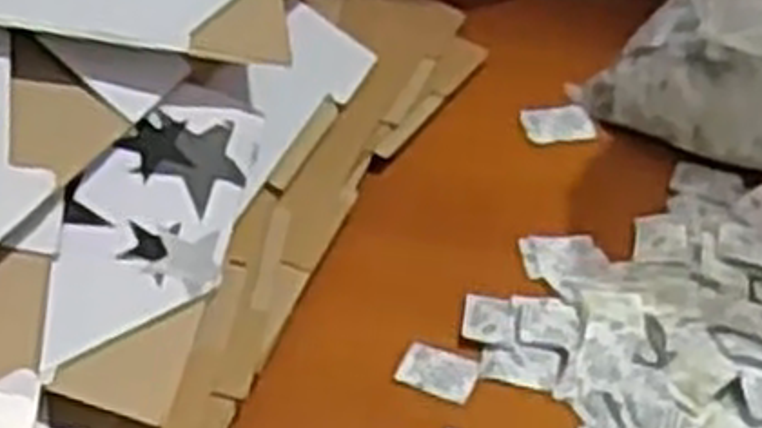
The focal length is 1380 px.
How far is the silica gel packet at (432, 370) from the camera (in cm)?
73.3
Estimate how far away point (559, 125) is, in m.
0.86
